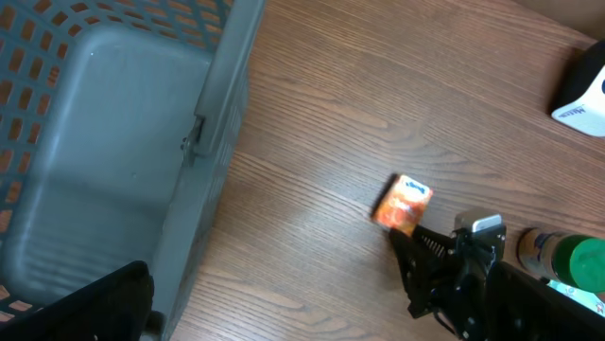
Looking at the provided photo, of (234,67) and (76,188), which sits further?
(76,188)

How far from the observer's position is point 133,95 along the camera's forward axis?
40.6 centimetres

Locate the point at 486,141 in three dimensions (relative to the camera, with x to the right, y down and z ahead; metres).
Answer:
(0.271, -0.044, 0.453)

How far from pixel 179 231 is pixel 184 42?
1.044ft

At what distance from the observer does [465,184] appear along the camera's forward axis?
1.472 feet

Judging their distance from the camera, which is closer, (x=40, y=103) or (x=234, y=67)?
(x=234, y=67)

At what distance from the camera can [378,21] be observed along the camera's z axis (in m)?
0.451

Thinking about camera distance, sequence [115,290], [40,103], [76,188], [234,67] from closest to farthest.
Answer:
1. [115,290]
2. [234,67]
3. [40,103]
4. [76,188]

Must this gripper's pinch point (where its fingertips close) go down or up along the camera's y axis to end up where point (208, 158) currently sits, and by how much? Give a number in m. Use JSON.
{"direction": "up", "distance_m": 0.040}

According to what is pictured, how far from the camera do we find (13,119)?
344mm

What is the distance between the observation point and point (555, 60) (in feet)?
1.526

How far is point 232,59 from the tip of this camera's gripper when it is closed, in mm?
115

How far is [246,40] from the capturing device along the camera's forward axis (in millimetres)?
158

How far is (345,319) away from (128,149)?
37.6cm

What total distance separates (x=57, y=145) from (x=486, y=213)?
20.43 inches

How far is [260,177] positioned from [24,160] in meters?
0.286

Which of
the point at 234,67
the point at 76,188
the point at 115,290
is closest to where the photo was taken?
the point at 115,290

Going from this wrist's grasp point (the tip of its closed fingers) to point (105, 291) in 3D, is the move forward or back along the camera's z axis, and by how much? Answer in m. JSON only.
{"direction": "back", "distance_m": 0.021}

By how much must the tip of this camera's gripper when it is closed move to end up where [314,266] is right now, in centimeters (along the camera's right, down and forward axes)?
(1.5, 9.9, 33.4)

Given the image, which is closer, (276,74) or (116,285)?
(116,285)

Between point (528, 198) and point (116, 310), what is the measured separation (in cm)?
53.7

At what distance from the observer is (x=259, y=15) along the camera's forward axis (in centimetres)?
16.3

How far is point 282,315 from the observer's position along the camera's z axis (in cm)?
42.4

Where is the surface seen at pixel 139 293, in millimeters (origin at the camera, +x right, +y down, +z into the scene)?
(-48, 35, 89)

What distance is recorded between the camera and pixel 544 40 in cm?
46.5

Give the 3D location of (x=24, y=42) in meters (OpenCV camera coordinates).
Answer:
(-0.292, -0.135, 0.318)

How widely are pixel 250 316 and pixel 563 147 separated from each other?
0.526 meters
